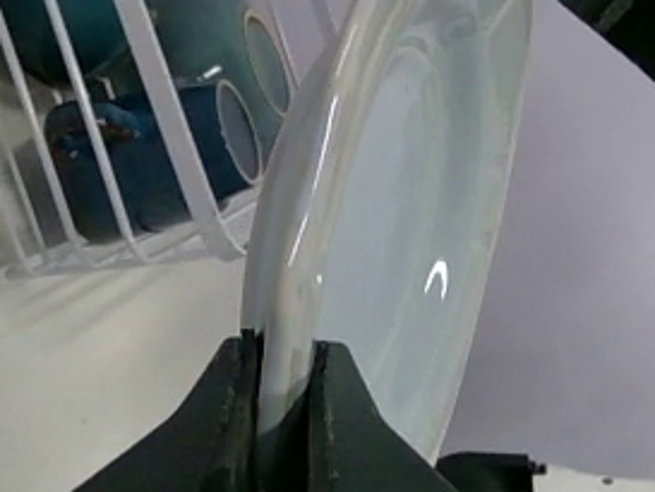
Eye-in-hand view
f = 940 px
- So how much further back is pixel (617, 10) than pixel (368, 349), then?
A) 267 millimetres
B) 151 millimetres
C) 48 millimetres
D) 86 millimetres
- B) 151 millimetres
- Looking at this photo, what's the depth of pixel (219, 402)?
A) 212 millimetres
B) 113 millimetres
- B) 113 millimetres
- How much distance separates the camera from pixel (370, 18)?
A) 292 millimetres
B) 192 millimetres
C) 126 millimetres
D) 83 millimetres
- C) 126 millimetres
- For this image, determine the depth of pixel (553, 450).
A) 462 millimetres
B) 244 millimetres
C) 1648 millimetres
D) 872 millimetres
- D) 872 millimetres
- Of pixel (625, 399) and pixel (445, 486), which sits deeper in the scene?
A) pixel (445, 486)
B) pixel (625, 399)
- B) pixel (625, 399)
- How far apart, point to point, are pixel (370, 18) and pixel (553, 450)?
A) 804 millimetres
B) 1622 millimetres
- A) 804 millimetres
